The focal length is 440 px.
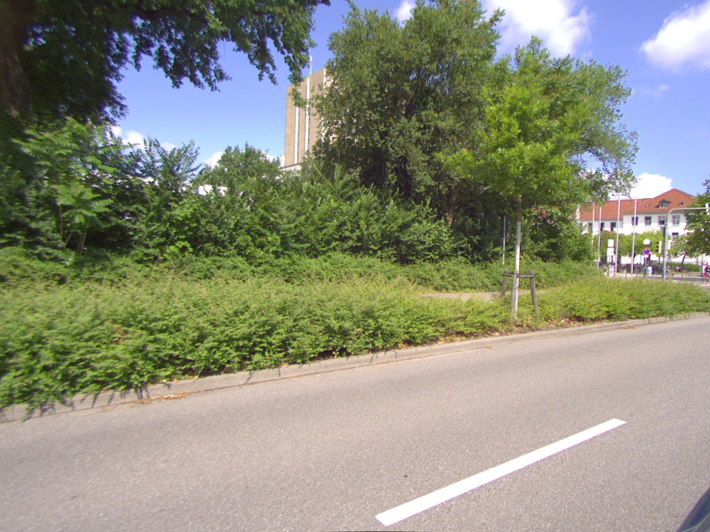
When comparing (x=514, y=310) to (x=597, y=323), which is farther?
(x=597, y=323)

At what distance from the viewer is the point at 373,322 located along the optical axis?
642cm

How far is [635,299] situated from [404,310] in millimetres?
7846

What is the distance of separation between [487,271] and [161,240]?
1272 cm

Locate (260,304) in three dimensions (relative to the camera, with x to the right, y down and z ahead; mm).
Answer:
(-1204, 470, 5710)

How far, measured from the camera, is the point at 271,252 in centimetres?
1263

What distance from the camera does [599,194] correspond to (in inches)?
1214

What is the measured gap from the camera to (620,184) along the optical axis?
98.9 feet

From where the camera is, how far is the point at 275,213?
531 inches

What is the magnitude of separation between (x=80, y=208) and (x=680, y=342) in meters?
13.1

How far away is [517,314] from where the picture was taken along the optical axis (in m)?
9.14

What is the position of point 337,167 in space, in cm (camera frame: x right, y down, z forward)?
(-60, -350, 1629)

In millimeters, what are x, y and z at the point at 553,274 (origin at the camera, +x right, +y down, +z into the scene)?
(9152, 371, 19794)

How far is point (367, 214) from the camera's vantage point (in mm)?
15433

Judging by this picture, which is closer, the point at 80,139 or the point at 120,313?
the point at 120,313

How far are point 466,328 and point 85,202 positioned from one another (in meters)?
8.41

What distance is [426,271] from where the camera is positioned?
50.9 ft

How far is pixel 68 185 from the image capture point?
32.1ft

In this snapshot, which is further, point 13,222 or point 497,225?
point 497,225

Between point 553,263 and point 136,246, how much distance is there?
58.3 ft

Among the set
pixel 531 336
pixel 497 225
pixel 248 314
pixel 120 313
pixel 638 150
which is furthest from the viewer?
pixel 638 150

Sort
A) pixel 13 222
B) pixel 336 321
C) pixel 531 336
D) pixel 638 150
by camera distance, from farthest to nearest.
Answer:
pixel 638 150 → pixel 13 222 → pixel 531 336 → pixel 336 321

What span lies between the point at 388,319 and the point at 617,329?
630 centimetres
